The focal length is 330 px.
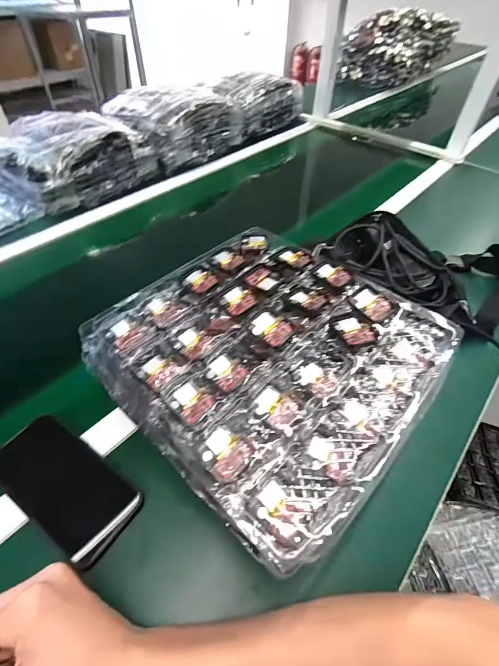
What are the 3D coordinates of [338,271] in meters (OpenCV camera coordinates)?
(0.104, -0.071, 0.388)

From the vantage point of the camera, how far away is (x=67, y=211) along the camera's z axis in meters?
0.71

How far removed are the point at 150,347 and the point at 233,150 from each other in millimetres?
822

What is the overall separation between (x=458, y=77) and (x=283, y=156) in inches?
51.15

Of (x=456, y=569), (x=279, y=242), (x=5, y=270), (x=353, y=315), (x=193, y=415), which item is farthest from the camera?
(x=456, y=569)

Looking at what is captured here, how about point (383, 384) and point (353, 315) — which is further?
point (353, 315)

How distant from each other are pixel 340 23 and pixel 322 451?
1207mm

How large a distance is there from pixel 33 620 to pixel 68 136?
31.17 inches

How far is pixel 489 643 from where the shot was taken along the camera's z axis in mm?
224

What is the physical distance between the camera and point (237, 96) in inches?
36.89

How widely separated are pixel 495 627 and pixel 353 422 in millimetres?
165

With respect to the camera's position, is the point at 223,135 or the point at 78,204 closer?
the point at 78,204

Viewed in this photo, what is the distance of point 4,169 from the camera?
679 millimetres

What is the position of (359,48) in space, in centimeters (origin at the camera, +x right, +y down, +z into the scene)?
(45.8, -118.6, 139.0)

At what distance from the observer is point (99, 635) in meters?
0.23

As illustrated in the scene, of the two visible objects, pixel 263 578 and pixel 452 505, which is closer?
pixel 263 578

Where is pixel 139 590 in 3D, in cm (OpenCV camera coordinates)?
(-10.0, 23.5, 30.5)

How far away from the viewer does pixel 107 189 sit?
2.433 feet

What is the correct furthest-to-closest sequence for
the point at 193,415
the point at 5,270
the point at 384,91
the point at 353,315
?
the point at 384,91, the point at 5,270, the point at 353,315, the point at 193,415

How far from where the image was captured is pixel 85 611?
9.17 inches

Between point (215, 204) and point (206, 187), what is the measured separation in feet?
0.18

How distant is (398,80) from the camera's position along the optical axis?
4.626 ft

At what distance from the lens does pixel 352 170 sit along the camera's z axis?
1.21 m
